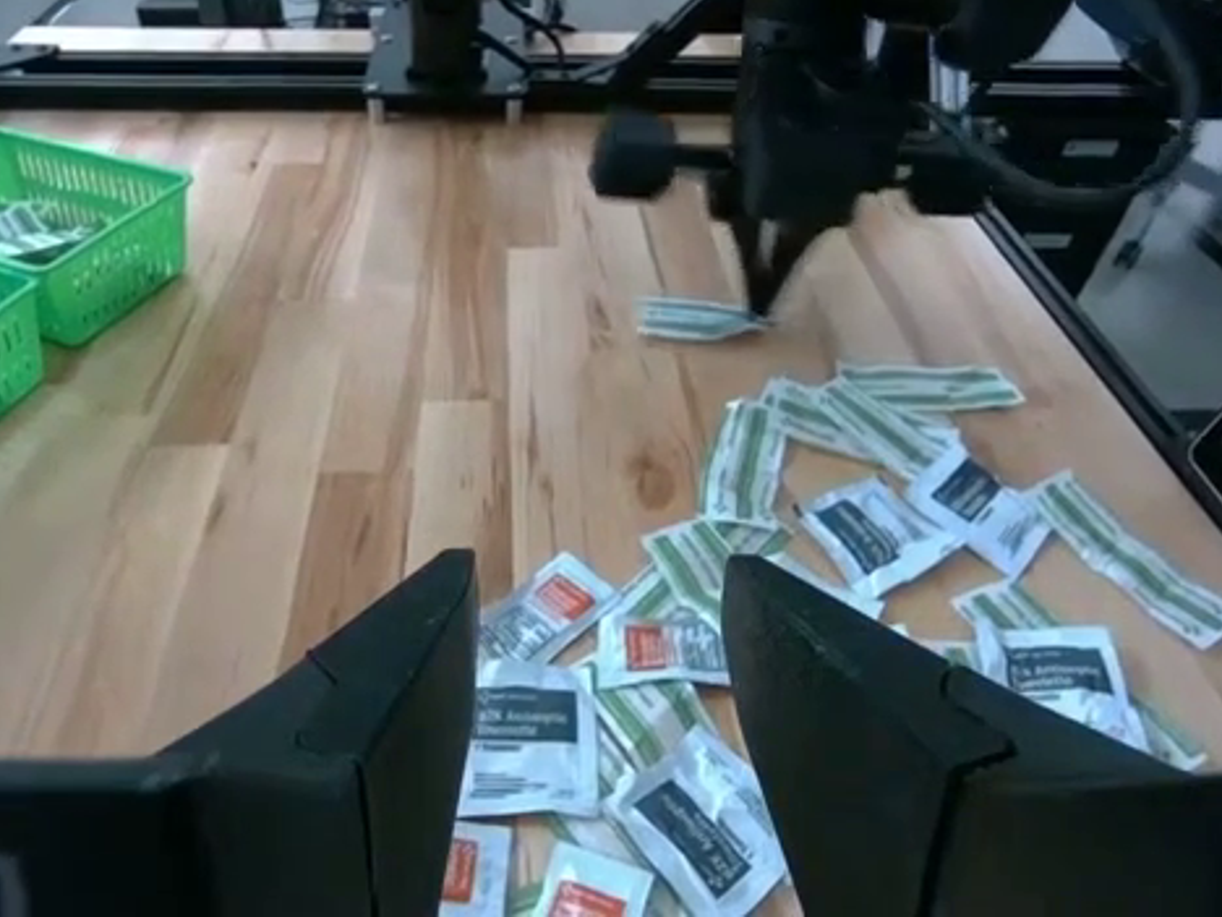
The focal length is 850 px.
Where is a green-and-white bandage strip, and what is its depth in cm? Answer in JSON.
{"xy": [907, 385], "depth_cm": 44.3}
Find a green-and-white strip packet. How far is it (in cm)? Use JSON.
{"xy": [1191, 607], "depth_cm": 34.5}
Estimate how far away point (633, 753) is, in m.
0.293
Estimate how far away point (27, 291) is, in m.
0.393
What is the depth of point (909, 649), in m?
0.078
